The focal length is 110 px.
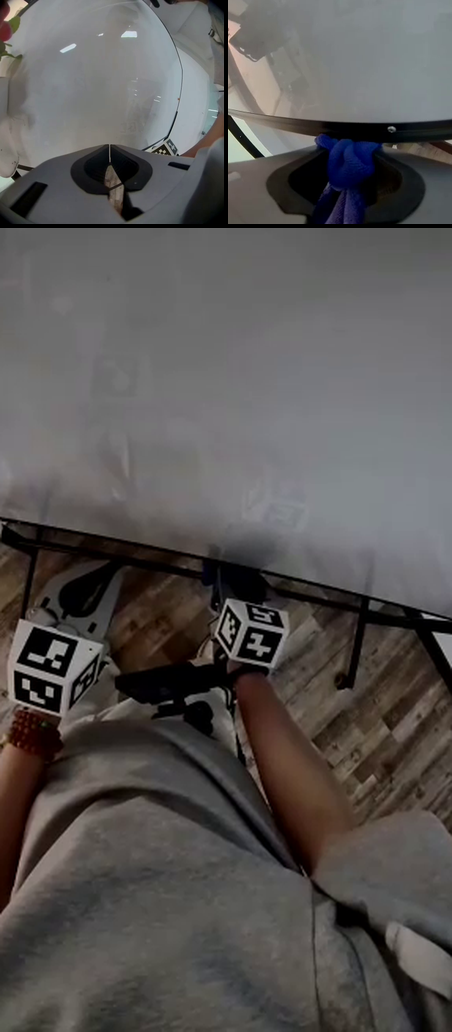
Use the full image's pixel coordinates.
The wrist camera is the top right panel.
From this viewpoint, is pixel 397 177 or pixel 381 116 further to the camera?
pixel 381 116

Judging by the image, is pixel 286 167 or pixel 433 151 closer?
pixel 286 167

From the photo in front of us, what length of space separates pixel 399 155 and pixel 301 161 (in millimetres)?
70

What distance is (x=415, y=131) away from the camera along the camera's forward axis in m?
0.08

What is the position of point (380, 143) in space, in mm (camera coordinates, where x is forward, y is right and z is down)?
(97, 36, 29)

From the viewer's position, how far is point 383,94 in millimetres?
86

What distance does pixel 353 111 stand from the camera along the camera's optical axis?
9.8 cm

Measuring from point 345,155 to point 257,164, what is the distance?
63 millimetres

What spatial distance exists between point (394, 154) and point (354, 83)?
0.07 meters

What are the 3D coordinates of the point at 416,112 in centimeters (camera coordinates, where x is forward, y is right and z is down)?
(8.0, 6.4, 0.3)

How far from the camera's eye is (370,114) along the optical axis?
9.3cm

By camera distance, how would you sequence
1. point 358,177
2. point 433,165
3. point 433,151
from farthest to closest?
point 433,151
point 358,177
point 433,165

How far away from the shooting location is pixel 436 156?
0.69 meters

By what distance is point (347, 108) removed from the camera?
0.324 ft

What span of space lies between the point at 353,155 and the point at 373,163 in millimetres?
18

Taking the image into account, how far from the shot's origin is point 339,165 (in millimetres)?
89

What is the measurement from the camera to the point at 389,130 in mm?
91

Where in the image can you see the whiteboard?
[404,14]
